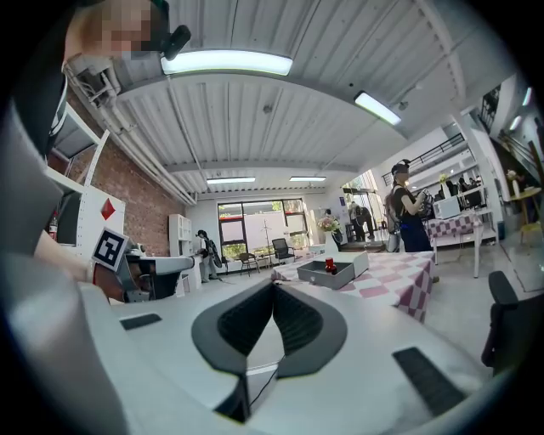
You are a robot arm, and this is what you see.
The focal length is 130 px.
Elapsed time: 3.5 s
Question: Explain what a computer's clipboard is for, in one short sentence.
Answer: It temporarily holds copied or cut data so that it can be pasted elsewhere.

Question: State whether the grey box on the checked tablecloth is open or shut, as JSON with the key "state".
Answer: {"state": "open"}

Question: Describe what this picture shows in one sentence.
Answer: A fisheye view past a dark gripper shows a bright room with a checked tablecloth on a table, a grey box holding something red, and people in the background.

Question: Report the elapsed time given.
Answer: The elapsed time is 3.5 s.

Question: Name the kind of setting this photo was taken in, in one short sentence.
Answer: It was taken indoors, in a large, bright room with a white ceiling and a brick wall.

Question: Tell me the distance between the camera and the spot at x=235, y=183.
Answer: Estimated at 4.19m.

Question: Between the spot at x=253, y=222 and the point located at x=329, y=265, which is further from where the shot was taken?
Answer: The spot at x=253, y=222, I'd say.

